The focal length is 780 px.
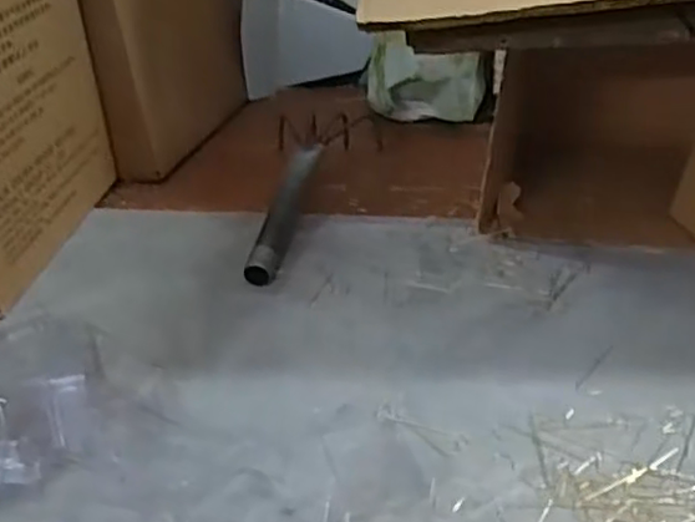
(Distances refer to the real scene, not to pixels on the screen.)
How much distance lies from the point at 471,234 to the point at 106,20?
434 mm

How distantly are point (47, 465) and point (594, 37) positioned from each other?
44.0 centimetres

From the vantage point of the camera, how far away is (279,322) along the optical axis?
0.618 m

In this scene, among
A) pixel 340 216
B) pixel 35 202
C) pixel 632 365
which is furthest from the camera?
pixel 340 216

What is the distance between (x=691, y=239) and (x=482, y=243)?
165 mm

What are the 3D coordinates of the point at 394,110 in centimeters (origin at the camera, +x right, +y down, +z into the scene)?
(5.4, -18.4, 97.0)

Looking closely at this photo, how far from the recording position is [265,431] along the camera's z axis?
19.90 inches

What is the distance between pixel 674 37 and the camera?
0.521 m

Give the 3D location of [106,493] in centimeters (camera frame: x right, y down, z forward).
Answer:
(-14.9, 14.4, 46.7)

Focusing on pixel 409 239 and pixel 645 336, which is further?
pixel 409 239

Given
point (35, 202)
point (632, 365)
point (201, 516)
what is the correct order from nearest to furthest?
point (201, 516) < point (632, 365) < point (35, 202)

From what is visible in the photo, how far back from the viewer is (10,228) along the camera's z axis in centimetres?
66.2

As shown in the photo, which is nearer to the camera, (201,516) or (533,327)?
(201,516)

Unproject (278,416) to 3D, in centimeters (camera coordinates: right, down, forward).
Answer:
(-4.7, 10.4, 51.6)

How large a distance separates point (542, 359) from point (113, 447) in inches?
11.78

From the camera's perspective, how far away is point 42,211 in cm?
71.6

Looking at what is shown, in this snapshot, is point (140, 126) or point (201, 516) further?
point (140, 126)

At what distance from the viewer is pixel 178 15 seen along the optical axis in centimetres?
89.7

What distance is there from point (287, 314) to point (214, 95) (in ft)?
1.542

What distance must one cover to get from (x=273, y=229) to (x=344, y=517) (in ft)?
1.037

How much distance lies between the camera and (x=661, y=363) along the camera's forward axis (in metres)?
0.560

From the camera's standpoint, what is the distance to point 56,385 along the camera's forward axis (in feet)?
1.600

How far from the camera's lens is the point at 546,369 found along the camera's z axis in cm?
55.1
